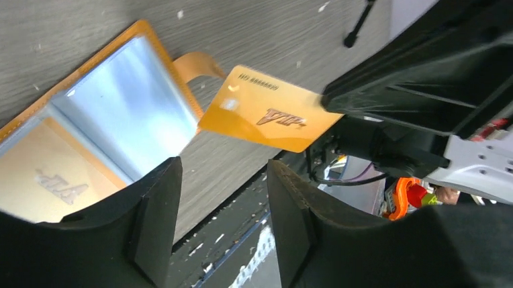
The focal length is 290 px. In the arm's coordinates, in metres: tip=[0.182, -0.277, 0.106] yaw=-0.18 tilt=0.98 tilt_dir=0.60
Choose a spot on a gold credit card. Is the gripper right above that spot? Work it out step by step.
Gold credit card: pixel (264, 111)
Where the gripper would land: (135, 132)
Gap right in the picture ~ 0.041 m
Gap up in the picture ~ 0.020 m
Picture right, in the arm's axes = (cos(yaw), sin(yaw)) = (cos(-0.18), sin(-0.18)) = (0.984, -0.179)
Picture up, in the arm's axes = (-sin(yaw), cos(yaw)) = (0.179, 0.984)
Move = gap right * picture right + gap up * picture up = 0.041 * (0.984, -0.179) + 0.020 * (0.179, 0.984) = (0.044, 0.012) m
New position = tip + move = (0.182, -0.277) + (0.044, 0.012) = (0.226, -0.265) m
Distance to move = sqrt(0.044**2 + 0.012**2) = 0.046 m
Lined up (within 0.02 m)? 0.046 >= 0.02, so no
